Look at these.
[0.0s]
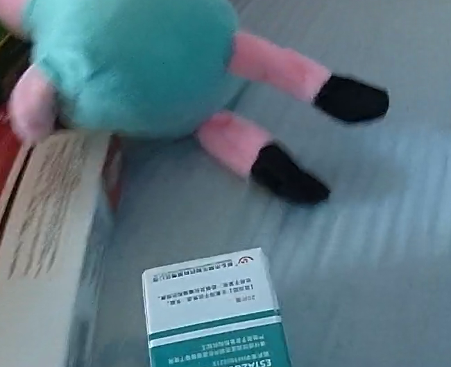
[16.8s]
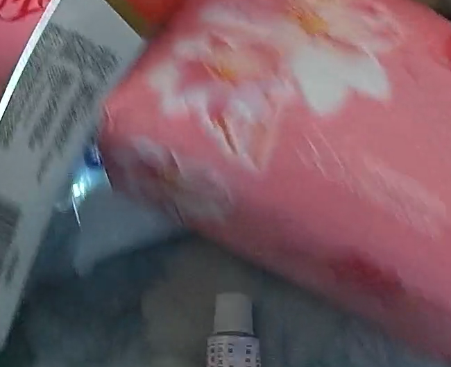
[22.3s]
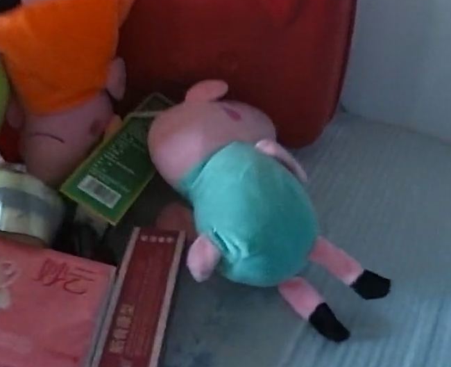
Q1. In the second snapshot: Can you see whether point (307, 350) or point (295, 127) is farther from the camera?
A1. point (307, 350)

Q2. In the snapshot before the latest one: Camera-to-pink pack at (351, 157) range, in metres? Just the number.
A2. 0.096

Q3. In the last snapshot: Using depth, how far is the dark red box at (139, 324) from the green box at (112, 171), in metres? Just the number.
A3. 0.126

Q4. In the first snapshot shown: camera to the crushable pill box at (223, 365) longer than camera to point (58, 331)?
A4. no

